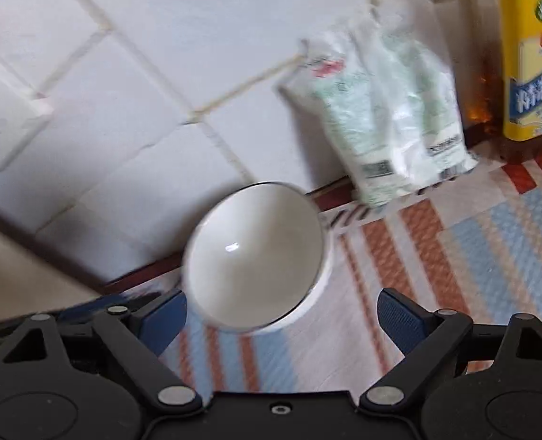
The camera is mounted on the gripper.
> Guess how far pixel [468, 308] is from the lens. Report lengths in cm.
The camera is 21.6 cm from pixel [468, 308].
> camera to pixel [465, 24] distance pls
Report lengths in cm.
Depth: 19.9 cm.
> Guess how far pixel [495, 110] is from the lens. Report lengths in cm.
About 23.1 cm from the camera.
